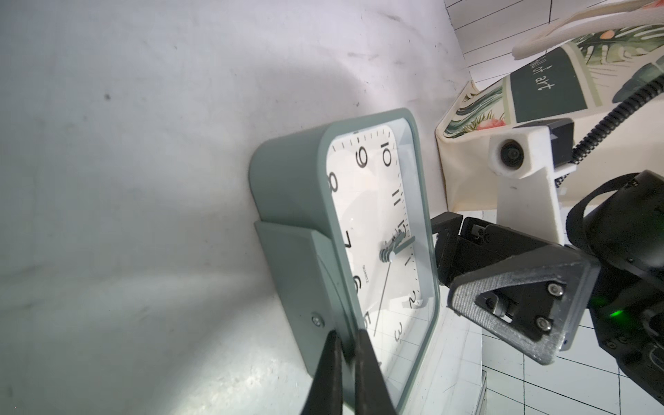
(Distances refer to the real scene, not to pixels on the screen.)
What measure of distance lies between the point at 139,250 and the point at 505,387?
0.864 meters

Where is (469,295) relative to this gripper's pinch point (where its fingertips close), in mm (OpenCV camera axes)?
(75, -2, 43)

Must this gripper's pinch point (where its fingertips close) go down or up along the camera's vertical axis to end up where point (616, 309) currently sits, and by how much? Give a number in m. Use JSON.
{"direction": "down", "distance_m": 0.028}

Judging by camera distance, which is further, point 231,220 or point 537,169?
point 537,169

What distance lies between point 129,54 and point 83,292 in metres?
0.064

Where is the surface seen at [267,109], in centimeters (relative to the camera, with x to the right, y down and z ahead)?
(-3.4, -4.2, 10.5)

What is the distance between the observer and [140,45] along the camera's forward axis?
0.230 ft

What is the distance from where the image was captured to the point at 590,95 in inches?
9.77

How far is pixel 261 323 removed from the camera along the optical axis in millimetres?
106

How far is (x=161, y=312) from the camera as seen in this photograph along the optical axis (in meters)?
0.076

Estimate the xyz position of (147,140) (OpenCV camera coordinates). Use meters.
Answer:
(-0.060, -0.020, 0.072)

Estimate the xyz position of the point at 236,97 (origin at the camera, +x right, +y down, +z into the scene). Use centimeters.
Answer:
(-4.3, -4.2, 9.3)

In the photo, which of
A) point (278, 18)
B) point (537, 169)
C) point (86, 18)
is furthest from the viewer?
point (537, 169)

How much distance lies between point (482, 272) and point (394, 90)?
0.156 metres

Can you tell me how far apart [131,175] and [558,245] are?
227mm

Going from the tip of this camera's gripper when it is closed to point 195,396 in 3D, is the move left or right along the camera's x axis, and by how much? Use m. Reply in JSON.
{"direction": "left", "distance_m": 0.054}

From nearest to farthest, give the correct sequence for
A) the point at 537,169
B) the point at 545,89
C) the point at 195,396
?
the point at 195,396 < the point at 537,169 < the point at 545,89

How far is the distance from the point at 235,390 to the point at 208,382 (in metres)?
0.014

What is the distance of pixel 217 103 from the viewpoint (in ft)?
0.287

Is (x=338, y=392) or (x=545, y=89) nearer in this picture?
(x=338, y=392)

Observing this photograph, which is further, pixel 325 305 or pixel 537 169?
pixel 537 169

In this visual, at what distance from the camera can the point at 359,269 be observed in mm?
117

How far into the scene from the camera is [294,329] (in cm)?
11.7

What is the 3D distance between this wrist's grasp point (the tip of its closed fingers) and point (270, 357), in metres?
0.041

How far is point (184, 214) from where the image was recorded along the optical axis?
0.080 metres

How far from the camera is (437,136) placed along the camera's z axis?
0.314 m

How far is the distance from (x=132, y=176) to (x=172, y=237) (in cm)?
2.1
